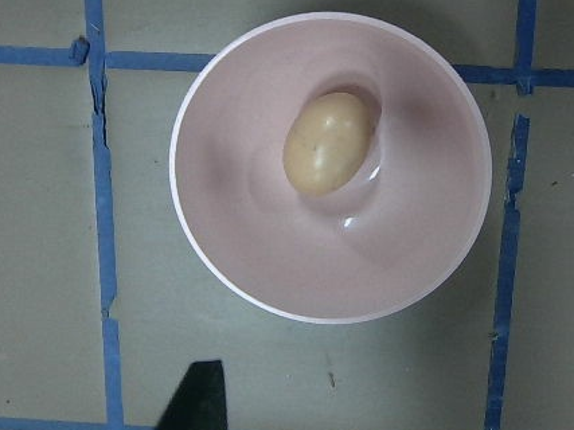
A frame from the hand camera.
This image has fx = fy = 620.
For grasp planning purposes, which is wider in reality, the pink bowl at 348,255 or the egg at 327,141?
the pink bowl
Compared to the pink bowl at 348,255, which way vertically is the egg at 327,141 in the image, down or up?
up
